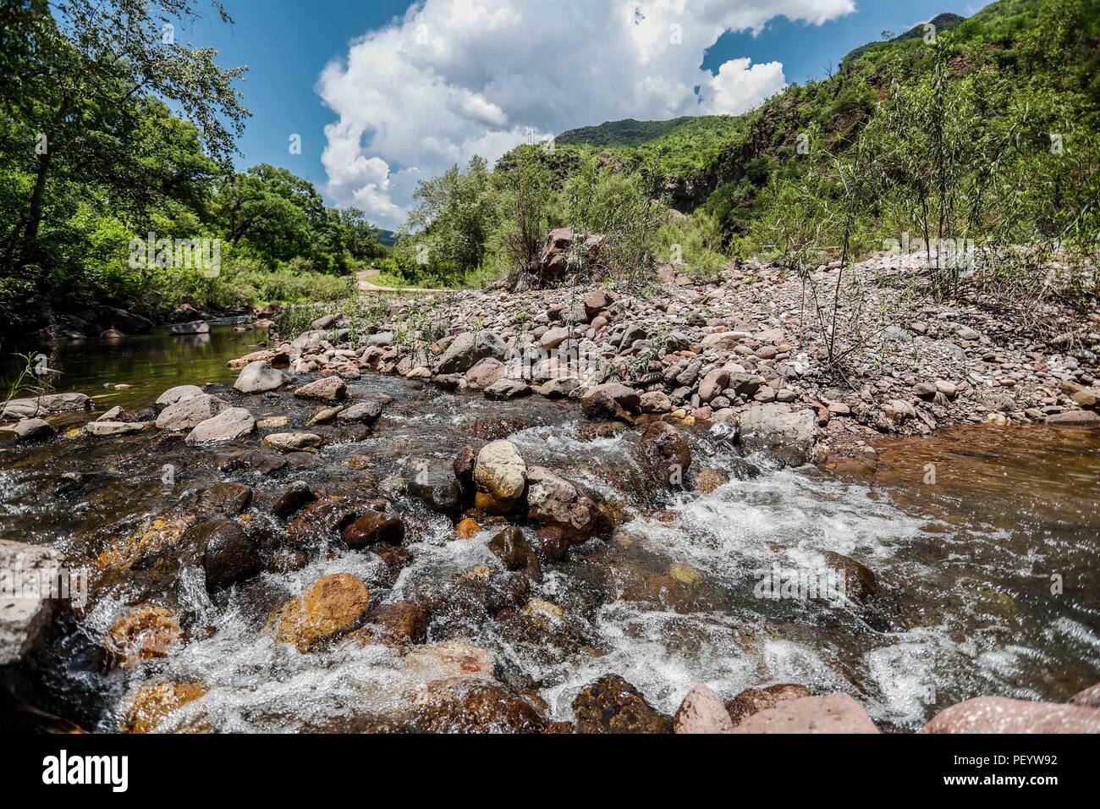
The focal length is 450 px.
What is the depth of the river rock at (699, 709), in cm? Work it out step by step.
Opposite edges: (673, 720), (732, 720)
Actual size ≈ 30.0 cm
Size in the image = 732 - 673 = 59 px
Depth = focal length * actual size / size in the image = 450 * 30.0 / 59 = 228.8 cm
